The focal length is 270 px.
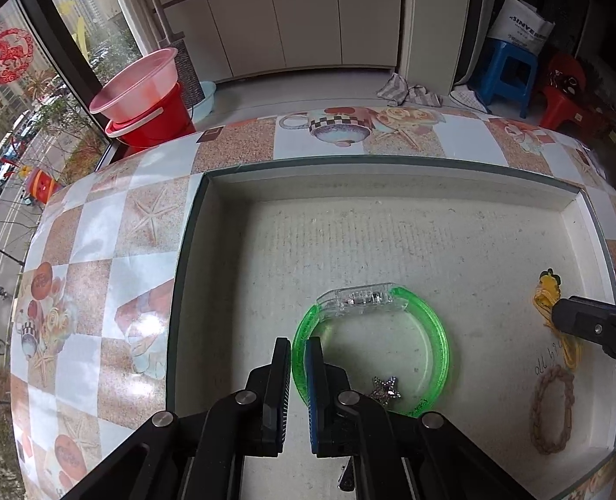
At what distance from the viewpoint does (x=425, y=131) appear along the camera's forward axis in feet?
0.639

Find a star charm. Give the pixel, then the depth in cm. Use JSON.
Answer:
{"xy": [386, 390], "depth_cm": 11.6}

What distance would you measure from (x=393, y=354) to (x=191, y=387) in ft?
0.345

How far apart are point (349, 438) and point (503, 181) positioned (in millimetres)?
179

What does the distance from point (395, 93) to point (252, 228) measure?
4.288 feet

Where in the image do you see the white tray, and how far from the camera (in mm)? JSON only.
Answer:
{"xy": [383, 170], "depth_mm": 149}

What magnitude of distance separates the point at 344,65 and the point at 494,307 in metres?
1.461

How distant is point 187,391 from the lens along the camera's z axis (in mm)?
109

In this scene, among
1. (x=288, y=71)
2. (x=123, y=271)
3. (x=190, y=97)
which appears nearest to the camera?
(x=123, y=271)

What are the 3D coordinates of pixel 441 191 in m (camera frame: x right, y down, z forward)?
(0.088, -0.040, 0.160)

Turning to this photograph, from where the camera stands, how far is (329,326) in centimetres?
13.6

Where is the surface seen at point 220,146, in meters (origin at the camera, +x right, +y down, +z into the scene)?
(-0.072, -0.087, 0.204)

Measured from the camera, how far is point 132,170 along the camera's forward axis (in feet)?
0.684

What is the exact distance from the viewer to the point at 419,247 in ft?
0.498

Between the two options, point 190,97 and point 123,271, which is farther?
point 190,97

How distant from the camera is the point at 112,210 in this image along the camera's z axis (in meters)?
0.192

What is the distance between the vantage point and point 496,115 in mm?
1053

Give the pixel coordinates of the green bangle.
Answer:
(435, 327)

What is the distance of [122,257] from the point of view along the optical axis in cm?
17.4

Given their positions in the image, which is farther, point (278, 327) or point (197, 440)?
point (278, 327)
